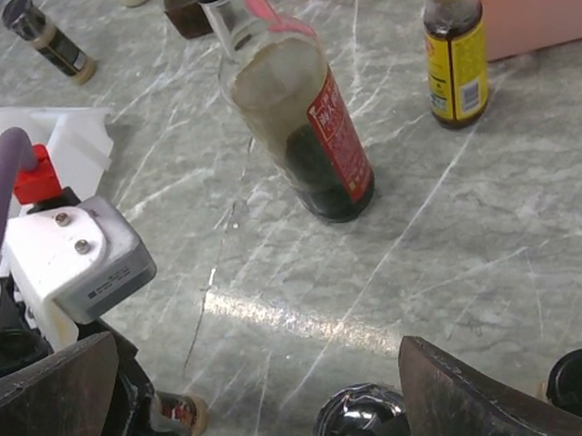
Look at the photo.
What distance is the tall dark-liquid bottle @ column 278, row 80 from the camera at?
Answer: 27.5 cm
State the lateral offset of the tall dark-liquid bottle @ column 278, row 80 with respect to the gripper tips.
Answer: 0.7 cm to the right
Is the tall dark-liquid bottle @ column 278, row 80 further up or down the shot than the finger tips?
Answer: up
